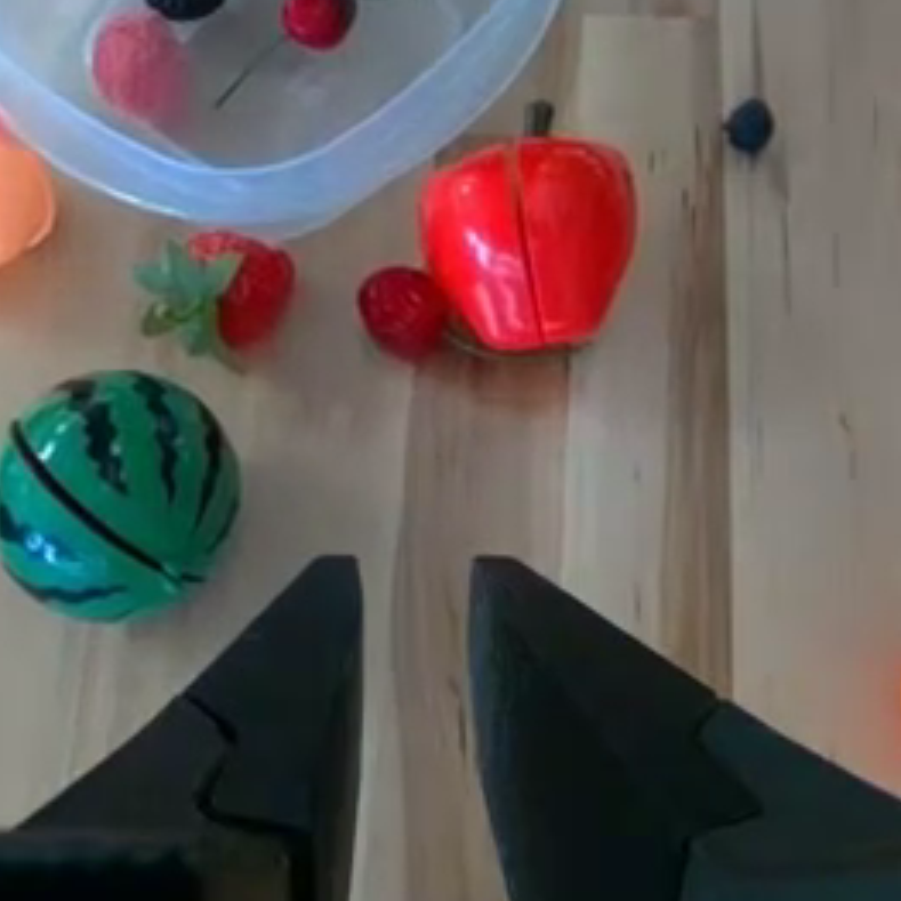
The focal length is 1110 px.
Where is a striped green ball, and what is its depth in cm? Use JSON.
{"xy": [114, 467], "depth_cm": 25.2}
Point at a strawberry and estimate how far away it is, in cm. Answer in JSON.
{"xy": [224, 275], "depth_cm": 30.4}
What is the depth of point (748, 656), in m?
0.281
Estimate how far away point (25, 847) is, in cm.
3.5
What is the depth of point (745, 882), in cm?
5.3
